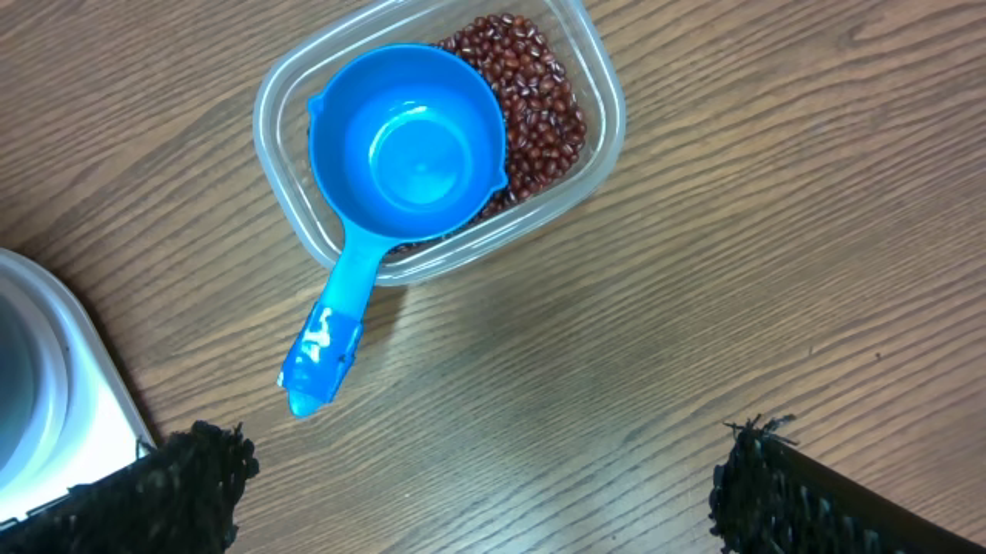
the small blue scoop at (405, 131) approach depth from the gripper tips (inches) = 8
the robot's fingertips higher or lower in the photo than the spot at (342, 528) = higher
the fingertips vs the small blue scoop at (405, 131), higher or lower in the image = lower
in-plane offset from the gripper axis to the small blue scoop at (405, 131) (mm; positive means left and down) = 44, -31
